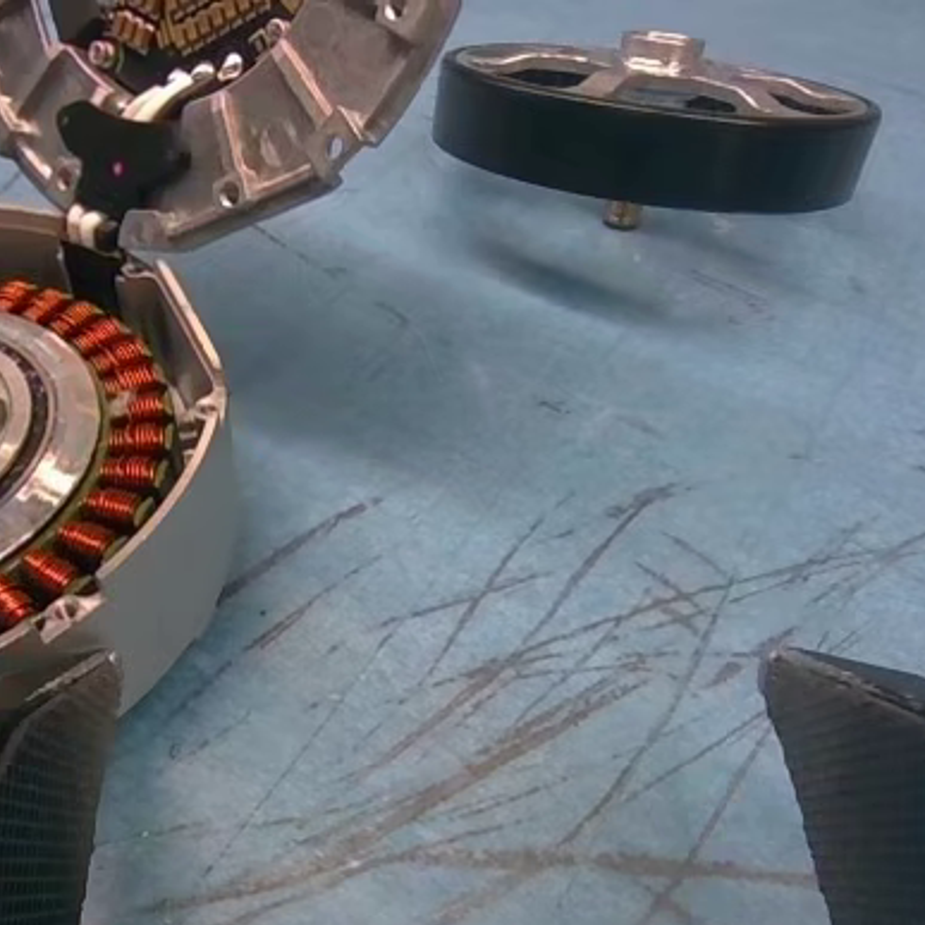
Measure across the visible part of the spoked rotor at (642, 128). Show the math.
Real span ≈ 8.4 cm
Edge pixels: (441, 146), (877, 108)
Span in the image = √((877 − 441)² + (146 − 108)²) = 438 px
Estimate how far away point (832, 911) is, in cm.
8.7
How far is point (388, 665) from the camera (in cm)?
13.3
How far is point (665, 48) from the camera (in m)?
0.18
